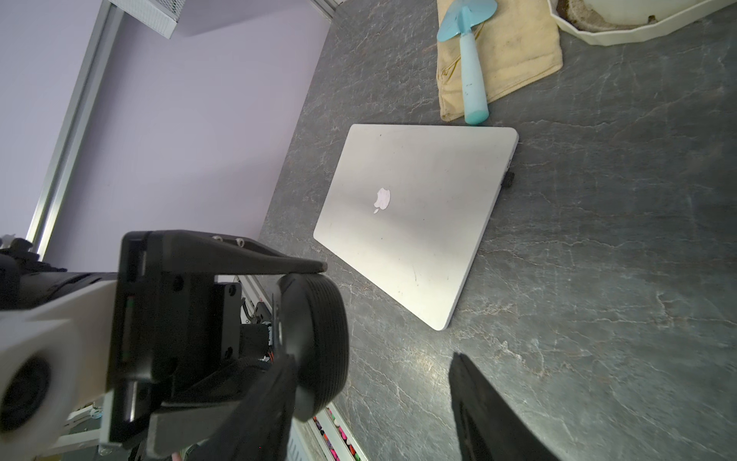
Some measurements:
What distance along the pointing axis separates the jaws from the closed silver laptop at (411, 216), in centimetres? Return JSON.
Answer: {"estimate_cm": 23.8}
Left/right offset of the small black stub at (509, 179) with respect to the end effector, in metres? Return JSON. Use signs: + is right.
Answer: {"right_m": 0.139}
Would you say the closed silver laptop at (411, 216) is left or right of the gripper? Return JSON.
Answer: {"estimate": "right"}
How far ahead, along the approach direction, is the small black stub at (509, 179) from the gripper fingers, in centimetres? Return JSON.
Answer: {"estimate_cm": 19.3}
